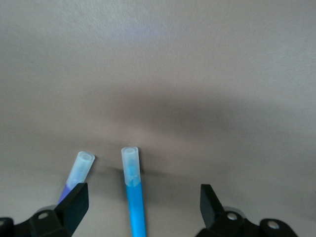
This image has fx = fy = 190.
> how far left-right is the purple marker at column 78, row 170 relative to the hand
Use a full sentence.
I need to move sideways to line up with the purple marker at column 78, row 170, and the move is 0.063 meters to the left.
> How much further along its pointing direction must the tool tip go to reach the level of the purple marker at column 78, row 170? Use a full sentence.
Measured along the approach axis, the fingertips are short of the purple marker at column 78, row 170 by 0.013 meters.
